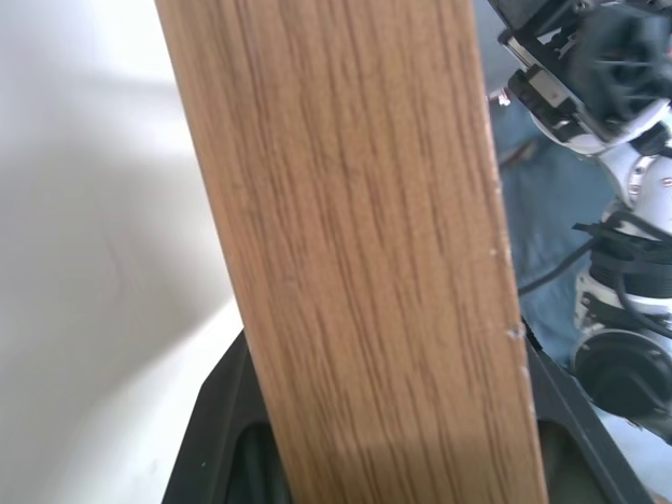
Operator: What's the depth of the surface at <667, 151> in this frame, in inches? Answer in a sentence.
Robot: The camera sees the surface at <667, 151> at a depth of 9.1 in.
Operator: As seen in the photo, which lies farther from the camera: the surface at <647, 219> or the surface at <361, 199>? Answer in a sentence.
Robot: Measured from the camera, the farther of the surface at <647, 219> and the surface at <361, 199> is the surface at <647, 219>.
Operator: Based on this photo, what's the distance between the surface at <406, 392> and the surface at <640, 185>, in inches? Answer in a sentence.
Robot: The real-world distance between the surface at <406, 392> and the surface at <640, 185> is approximately 10.3 in.
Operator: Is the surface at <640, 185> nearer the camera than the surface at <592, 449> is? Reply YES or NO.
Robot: NO
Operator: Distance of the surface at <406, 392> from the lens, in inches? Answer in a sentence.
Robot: The estimated depth of the surface at <406, 392> from the camera is 2.2 in.
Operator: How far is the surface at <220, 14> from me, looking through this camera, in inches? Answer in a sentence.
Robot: The z-distance from the camera to the surface at <220, 14> is 2.1 in.
